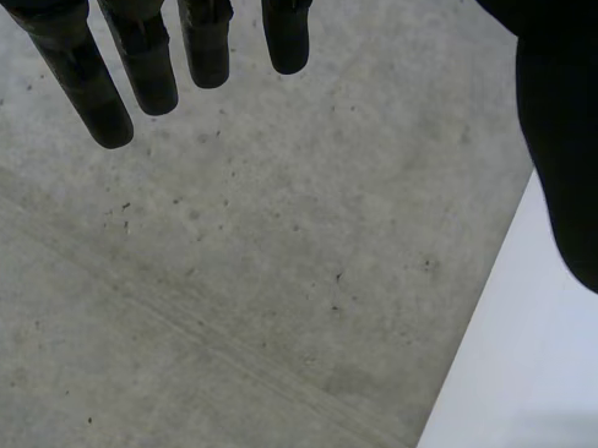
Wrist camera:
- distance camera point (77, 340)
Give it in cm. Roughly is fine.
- Somewhere near 50cm.
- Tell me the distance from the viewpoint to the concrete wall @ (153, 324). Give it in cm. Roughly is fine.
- Its depth is about 52cm.
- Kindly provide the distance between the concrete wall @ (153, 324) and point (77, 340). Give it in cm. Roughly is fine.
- 8cm or so.
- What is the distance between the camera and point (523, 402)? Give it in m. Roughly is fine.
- I'd estimate 0.37m.
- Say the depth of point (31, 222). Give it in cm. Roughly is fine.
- 54cm.
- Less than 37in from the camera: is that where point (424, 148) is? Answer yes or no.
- Yes
